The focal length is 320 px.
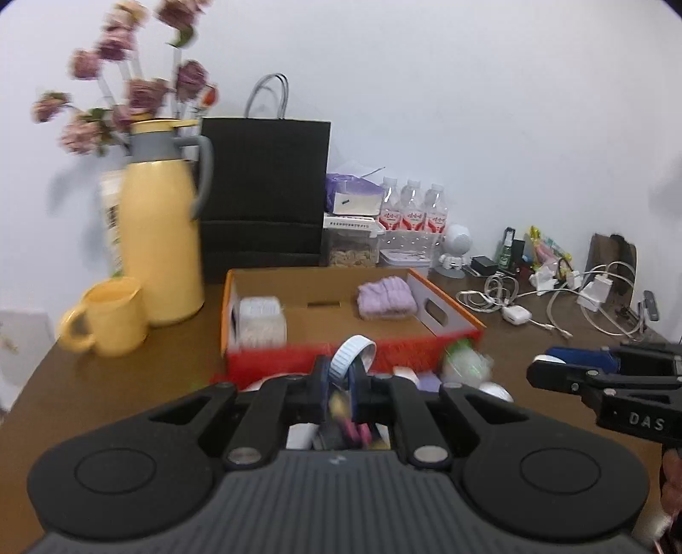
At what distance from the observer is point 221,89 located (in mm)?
546

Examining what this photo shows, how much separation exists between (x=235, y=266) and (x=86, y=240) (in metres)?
0.427

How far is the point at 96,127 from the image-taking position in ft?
1.205

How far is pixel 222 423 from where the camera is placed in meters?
0.076

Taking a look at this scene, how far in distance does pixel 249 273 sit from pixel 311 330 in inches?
5.38

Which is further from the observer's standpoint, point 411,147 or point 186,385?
point 411,147

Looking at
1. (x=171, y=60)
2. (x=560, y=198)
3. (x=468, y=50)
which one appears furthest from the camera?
(x=560, y=198)

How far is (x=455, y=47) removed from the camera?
0.587 metres

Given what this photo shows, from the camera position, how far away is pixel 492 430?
0.209 ft

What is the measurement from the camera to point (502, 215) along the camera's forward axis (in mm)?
806

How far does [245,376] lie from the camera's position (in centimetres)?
31.2

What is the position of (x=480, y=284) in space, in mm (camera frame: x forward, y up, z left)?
(740, 1, -353)

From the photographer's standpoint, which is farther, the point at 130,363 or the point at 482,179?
the point at 482,179

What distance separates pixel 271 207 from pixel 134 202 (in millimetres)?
264

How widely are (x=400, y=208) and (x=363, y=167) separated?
12.7 cm

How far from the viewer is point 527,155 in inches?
29.33

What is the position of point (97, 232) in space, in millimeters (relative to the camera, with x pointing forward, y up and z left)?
(597, 126, 582)
